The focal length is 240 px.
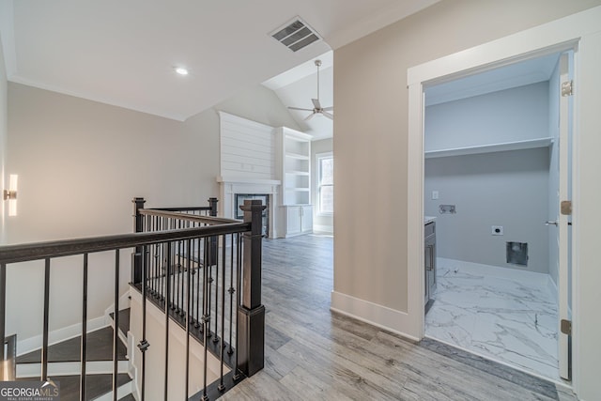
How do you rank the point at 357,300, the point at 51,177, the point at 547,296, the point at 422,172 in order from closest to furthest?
the point at 422,172, the point at 357,300, the point at 547,296, the point at 51,177

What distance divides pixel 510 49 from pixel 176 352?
11.5 feet

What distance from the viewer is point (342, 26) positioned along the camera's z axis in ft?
6.95

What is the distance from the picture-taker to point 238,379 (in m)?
1.44

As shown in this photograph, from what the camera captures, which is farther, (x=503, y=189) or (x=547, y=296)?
(x=503, y=189)

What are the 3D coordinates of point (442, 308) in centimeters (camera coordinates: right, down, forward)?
(143, 109, 237)

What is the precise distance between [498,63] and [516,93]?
2341 millimetres

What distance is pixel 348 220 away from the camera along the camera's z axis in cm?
222

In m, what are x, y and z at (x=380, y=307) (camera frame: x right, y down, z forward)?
(0.68, 0.91, 2.00)

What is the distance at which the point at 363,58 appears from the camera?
2.10 metres

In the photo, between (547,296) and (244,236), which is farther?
(547,296)

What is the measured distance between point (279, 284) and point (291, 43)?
8.87 ft

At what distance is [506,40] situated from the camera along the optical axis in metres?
1.47

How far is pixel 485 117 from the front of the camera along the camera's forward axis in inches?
133

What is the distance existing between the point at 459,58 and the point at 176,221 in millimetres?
3090

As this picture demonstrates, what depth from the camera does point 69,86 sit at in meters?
3.11

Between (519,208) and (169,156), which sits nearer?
(519,208)

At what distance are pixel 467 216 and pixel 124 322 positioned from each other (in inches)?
199

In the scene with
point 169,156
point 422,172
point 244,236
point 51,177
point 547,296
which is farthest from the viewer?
point 169,156

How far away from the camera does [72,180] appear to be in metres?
3.26

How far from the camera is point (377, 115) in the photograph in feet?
6.63

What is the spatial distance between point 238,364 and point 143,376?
54cm

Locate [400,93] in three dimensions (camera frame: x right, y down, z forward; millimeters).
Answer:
(803, -859, 1891)
